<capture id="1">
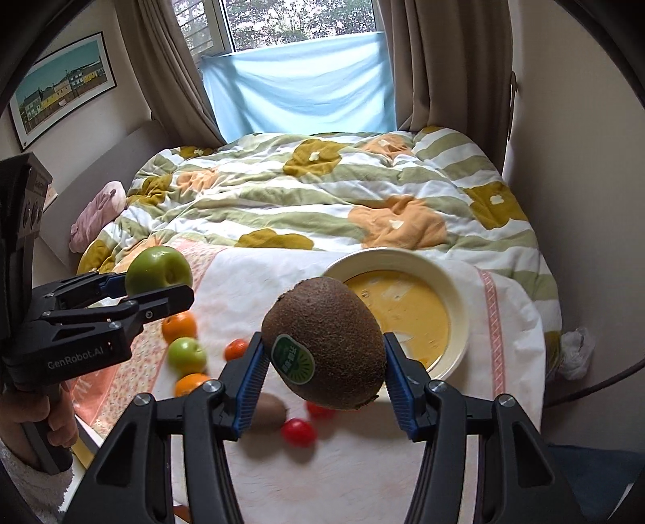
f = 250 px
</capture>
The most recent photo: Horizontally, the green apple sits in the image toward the left.
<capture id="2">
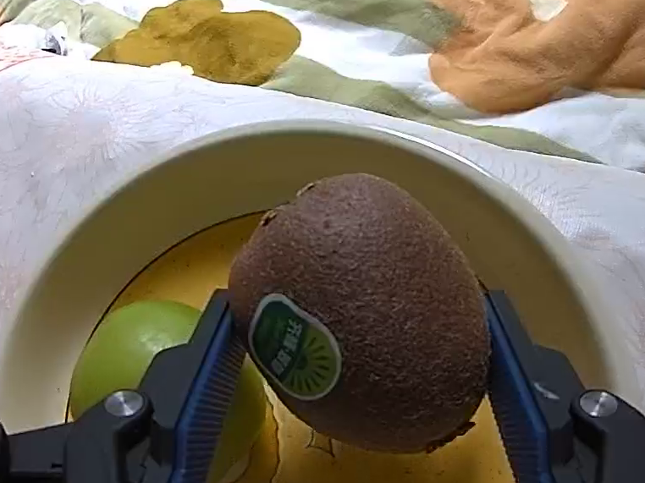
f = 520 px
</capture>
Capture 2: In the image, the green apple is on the left.
